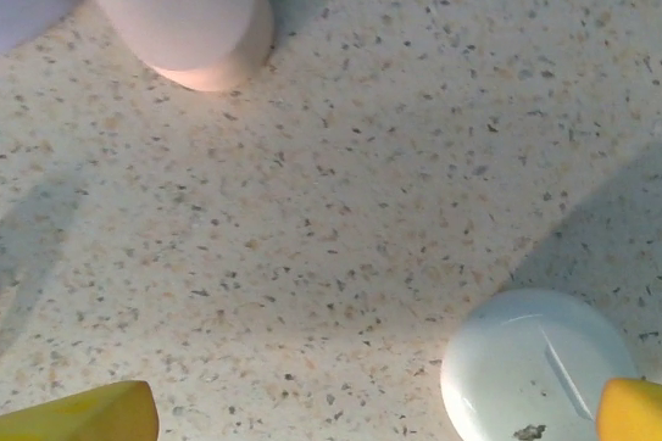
Input: Suppose a robot drags the pink case at <179, 5> a little to the right. Relative to the image, is that toward the centre or away from the centre?
Output: Toward the centre
Input: Swinging the camera to the left, is the pink case at <179, 5> lost from view later or earlier than the middle of the current shot?
Output: Later
